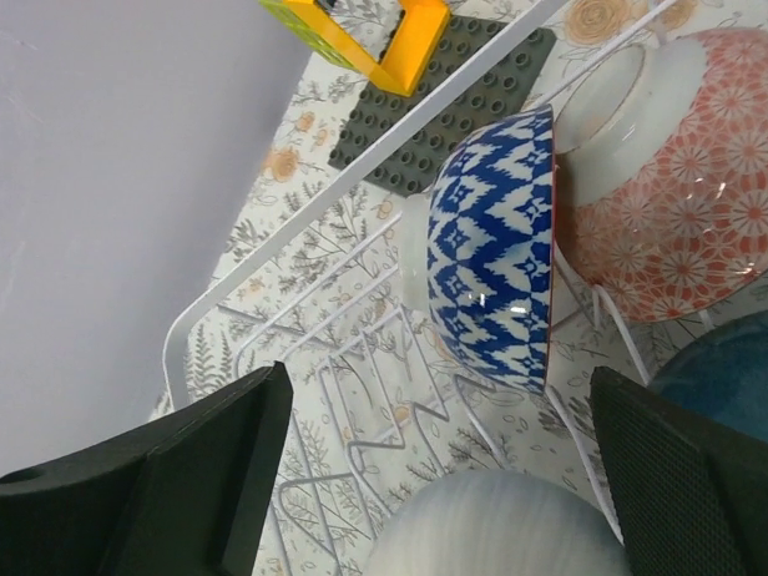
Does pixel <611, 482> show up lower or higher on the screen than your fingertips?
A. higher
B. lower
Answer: B.
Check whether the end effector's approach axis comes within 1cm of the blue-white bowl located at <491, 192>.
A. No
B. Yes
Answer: A.
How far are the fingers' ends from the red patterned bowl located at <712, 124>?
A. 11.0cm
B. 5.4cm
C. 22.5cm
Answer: A.
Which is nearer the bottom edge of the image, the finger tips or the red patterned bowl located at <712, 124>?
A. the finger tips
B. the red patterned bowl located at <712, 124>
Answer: A.
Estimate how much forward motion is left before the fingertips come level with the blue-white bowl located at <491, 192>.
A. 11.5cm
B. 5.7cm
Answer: B.
